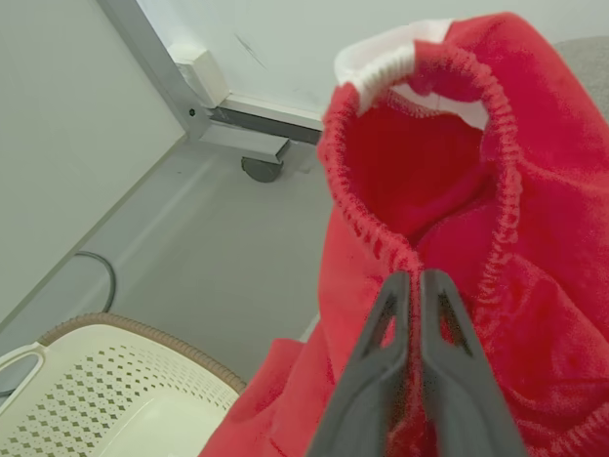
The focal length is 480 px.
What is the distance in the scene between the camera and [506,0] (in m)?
0.40

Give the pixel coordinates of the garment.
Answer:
(564, 222)

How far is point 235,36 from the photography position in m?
0.63

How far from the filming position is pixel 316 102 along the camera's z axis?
634 millimetres

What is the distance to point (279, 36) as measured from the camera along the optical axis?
0.59m

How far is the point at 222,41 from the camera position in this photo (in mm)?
653

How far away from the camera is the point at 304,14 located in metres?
0.54
